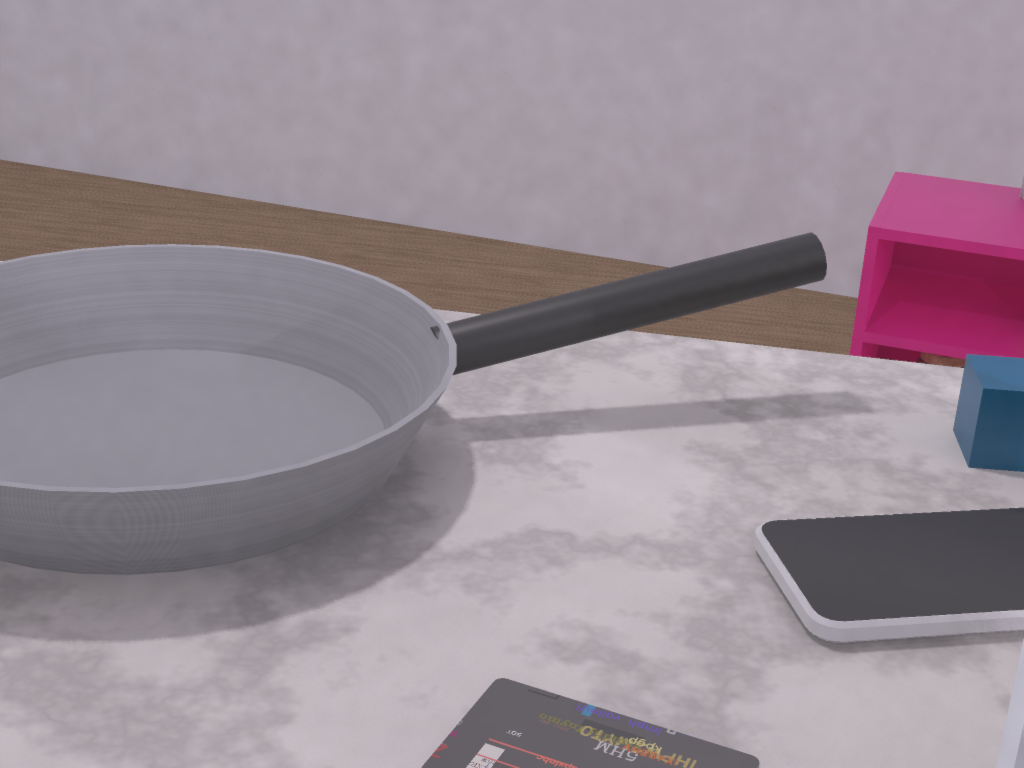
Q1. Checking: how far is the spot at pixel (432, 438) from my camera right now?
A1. 639 millimetres

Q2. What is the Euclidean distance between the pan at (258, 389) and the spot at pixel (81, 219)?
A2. 3273 millimetres

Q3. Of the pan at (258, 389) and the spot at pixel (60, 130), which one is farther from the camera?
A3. The spot at pixel (60, 130)

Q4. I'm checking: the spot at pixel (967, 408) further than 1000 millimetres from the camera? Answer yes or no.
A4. No

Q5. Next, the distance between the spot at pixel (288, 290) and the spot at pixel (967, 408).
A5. 301 millimetres

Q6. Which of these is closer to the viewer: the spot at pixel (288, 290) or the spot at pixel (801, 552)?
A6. The spot at pixel (801, 552)

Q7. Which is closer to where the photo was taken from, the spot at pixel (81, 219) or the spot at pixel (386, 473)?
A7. The spot at pixel (386, 473)

